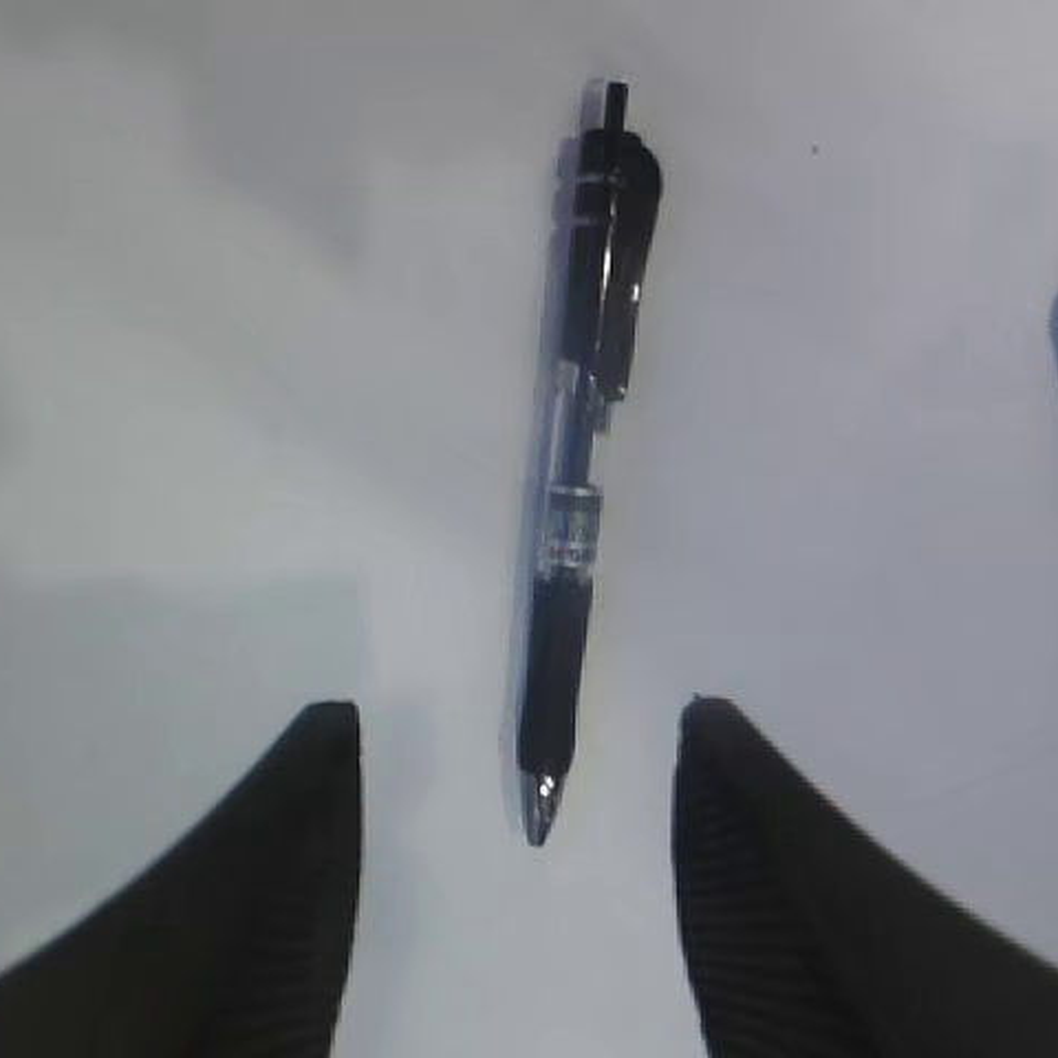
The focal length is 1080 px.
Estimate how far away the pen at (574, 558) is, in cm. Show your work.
Actual size ~ 13.9 cm
Endpoints: (541, 843), (624, 127)
Size in the image = sqrt((624 - 541)**2 + (843 - 127)**2) = 721 px
Depth = focal length * actual size / size in the image = 1080 * 13.9 / 721 = 20.8 cm
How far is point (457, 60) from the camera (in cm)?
20.5
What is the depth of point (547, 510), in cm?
20.8
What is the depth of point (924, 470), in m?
0.21
